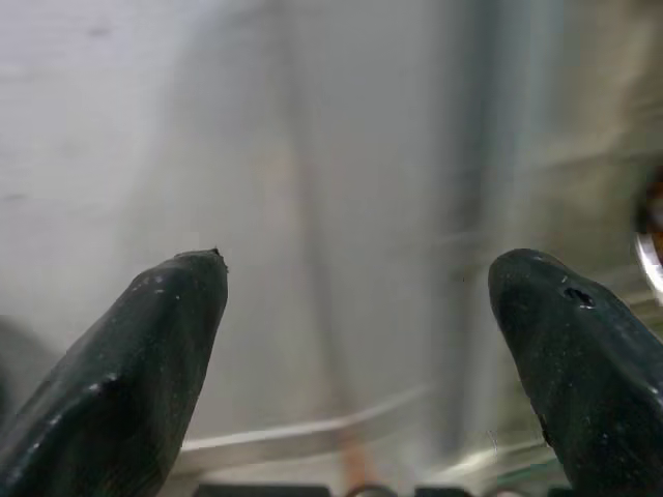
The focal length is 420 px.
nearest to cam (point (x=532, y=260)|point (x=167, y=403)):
point (x=167, y=403)
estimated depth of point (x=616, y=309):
7.0 cm
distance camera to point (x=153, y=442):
6.5 cm
